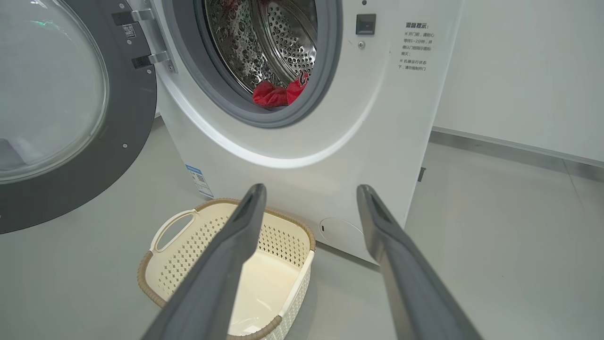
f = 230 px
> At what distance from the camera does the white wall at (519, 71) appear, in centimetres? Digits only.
63.0
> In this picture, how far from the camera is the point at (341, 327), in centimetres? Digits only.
44.0
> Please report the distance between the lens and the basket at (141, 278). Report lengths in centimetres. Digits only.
37.5
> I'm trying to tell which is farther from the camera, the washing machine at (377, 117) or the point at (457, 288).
point at (457, 288)
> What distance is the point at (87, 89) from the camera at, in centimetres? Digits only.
35.5
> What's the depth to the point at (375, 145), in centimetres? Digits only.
33.1
